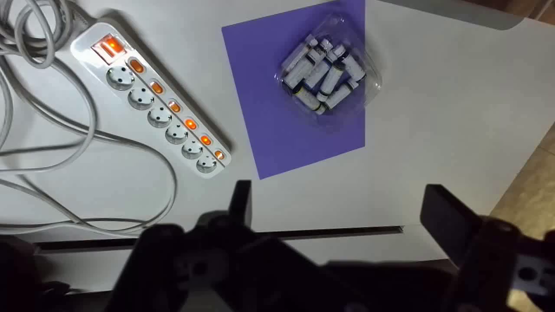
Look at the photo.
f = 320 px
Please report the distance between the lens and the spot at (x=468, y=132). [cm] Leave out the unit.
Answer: 83.4
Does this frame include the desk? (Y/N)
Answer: Y
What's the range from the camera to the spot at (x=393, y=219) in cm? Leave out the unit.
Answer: 95.2
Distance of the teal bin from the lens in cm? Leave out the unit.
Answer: can't see any teal bin
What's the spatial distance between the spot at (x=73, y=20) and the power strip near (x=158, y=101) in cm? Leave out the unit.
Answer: 15.6
